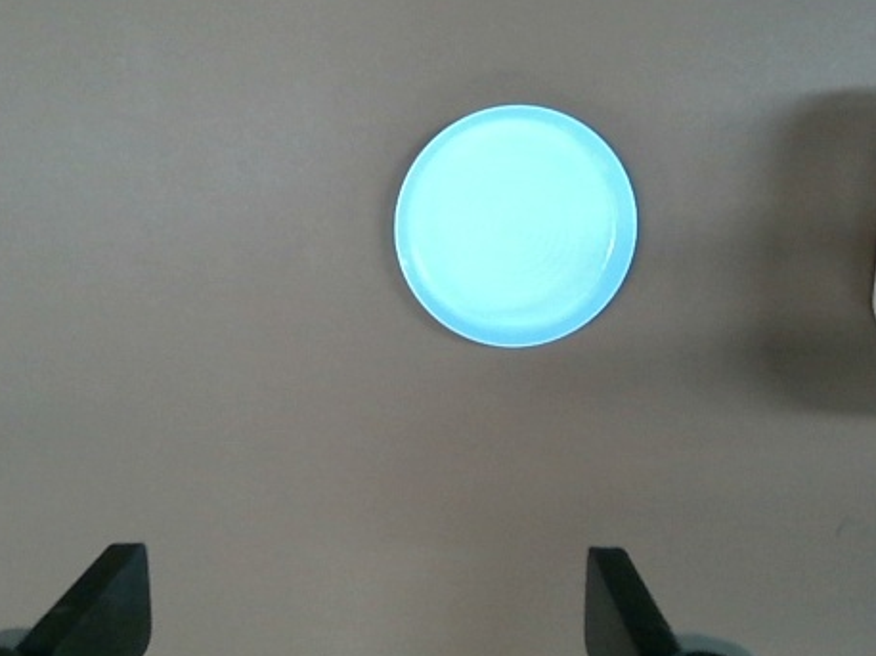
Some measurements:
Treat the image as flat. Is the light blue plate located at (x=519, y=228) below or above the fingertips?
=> above
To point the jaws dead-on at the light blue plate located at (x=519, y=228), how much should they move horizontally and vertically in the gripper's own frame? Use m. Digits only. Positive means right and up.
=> (+0.093, +0.088)
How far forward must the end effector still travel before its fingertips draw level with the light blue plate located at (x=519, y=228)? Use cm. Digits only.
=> 42.9
